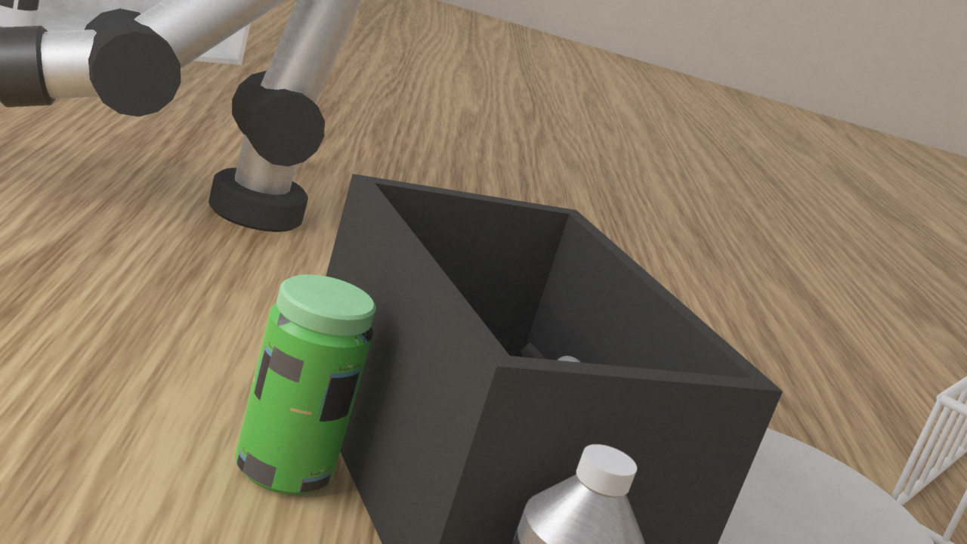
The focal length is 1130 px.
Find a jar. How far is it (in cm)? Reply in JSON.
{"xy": [305, 384], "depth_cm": 71.1}
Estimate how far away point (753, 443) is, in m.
0.71
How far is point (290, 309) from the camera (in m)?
0.70
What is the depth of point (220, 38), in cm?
105.3
